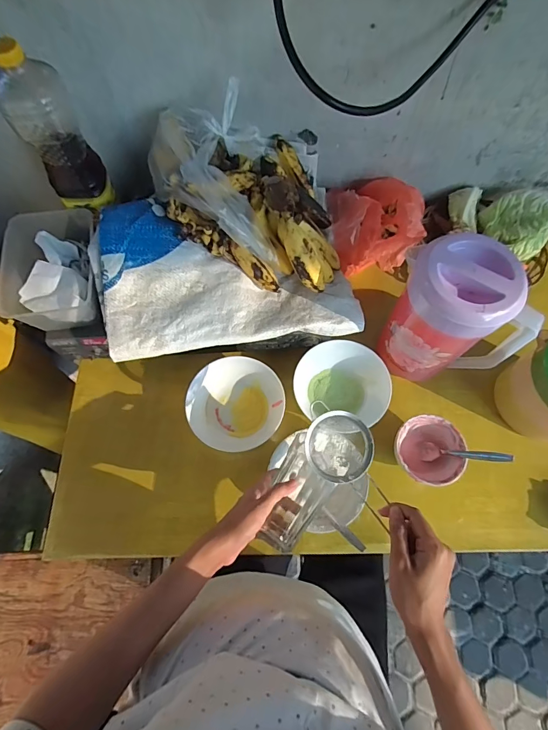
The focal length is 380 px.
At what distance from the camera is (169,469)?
22.42 inches

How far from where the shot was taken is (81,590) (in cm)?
73.5

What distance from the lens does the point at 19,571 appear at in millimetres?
738

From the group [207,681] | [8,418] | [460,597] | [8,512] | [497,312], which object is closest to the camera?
[207,681]

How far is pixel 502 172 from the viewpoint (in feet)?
2.178

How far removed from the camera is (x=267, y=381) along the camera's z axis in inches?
23.50

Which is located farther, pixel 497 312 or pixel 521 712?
pixel 521 712

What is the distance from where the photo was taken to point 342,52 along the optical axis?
0.482m

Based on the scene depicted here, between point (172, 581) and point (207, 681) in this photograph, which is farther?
point (172, 581)

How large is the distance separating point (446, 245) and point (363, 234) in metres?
0.172

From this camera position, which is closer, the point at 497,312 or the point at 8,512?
the point at 497,312

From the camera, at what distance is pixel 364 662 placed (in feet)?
1.216

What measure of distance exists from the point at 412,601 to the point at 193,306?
1.369ft

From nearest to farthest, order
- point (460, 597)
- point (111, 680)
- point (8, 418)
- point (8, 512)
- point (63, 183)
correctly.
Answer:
point (111, 680), point (63, 183), point (8, 418), point (8, 512), point (460, 597)

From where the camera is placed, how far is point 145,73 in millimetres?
503

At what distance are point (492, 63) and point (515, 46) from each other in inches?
1.08

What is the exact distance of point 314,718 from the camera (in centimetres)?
26.4

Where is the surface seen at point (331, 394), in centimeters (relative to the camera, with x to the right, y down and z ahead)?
(9.3, 4.8, 60.1)

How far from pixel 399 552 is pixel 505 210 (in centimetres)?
61.1

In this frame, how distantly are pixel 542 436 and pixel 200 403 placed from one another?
1.733 feet

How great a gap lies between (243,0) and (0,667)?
1096mm

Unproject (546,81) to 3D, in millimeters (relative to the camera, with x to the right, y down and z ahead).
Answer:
(378, -393, 521)

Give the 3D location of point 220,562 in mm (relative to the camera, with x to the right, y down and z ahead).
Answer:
(-56, 206, 393)
